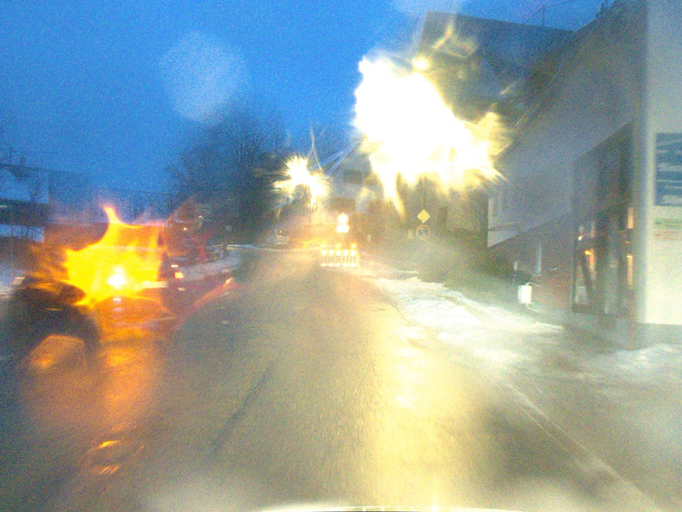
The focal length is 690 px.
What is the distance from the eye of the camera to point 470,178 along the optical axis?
107 feet

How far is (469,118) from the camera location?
3091 cm

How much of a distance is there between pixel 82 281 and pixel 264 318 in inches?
166

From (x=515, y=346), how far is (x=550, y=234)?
7335 mm

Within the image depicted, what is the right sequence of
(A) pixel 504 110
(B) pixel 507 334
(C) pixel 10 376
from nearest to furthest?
(C) pixel 10 376 < (B) pixel 507 334 < (A) pixel 504 110

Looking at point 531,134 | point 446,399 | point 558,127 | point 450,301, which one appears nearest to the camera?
point 446,399

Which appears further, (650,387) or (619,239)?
(619,239)

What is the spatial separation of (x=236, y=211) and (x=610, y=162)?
27038 mm

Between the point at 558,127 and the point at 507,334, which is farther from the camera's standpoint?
the point at 558,127

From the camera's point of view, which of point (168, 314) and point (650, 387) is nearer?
point (650, 387)

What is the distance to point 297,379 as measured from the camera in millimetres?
8190

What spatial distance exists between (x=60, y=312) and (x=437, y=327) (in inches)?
281

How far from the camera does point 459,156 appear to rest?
3364 cm

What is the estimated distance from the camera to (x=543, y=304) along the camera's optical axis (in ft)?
56.7

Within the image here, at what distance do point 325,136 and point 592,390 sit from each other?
31384 millimetres

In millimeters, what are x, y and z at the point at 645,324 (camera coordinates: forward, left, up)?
(10214, -4576, -987)

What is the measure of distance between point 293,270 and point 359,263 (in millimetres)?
3701

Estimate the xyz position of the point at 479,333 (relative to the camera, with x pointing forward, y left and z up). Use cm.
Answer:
(1163, -235, -126)

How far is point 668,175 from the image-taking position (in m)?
10.0

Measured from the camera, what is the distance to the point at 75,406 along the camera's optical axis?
6.71 metres

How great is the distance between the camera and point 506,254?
75.0ft

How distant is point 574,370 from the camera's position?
28.5 ft

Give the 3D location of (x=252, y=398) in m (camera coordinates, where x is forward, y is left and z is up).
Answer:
(7.27, 0.93, -1.42)
